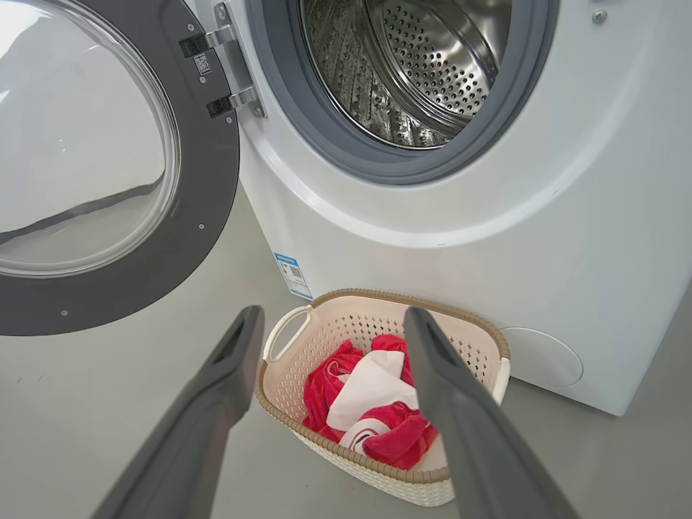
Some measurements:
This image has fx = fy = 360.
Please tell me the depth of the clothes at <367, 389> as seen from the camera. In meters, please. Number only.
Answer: 0.45
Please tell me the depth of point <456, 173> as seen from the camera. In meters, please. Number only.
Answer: 0.41
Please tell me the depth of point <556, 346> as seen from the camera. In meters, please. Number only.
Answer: 0.43
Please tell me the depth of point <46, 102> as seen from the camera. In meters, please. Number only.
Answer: 0.37
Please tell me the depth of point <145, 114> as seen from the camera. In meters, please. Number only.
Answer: 0.43
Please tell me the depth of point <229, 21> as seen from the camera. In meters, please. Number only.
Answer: 0.46
